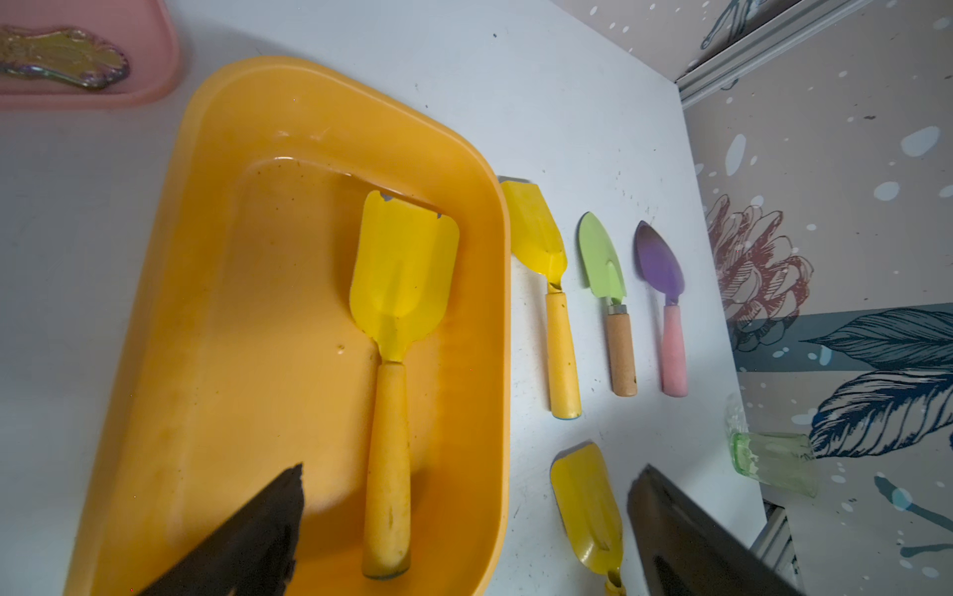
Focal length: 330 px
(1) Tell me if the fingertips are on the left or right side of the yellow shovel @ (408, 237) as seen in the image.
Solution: Right
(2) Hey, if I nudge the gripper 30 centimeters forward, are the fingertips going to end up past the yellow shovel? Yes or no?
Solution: Yes
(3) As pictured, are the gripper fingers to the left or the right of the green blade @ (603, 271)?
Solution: Left
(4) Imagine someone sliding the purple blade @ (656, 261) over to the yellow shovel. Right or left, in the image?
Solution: Left
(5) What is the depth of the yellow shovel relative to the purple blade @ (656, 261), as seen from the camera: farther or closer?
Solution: Closer
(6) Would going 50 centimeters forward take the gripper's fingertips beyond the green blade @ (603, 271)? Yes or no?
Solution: Yes
